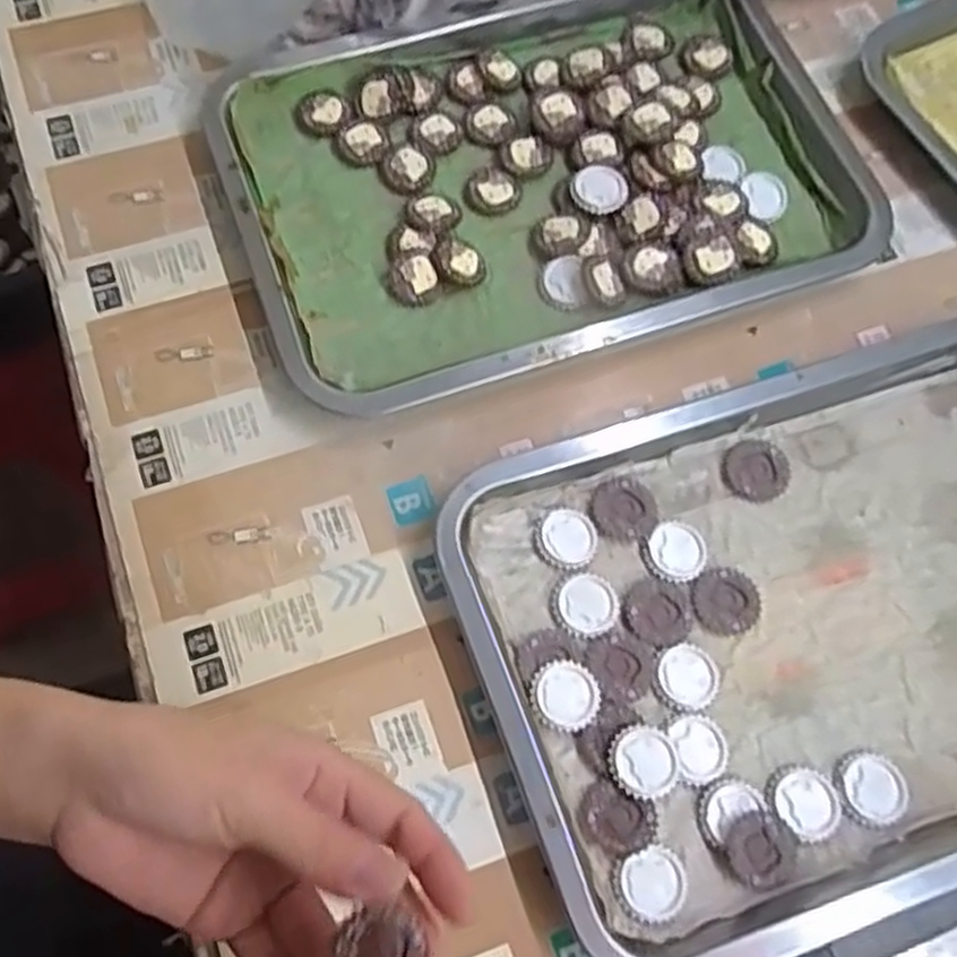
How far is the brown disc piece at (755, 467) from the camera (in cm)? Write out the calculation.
Edges: (720, 470), (790, 471)
Physical size ≈ 3.2 cm
Size in the image = √((790 - 720)² + (471 - 470)²) = 70 px
Focal length ≈ 850 px
Depth = focal length × physical size / size in the image = 850 × 3.2 / 70 = 38.9 cm
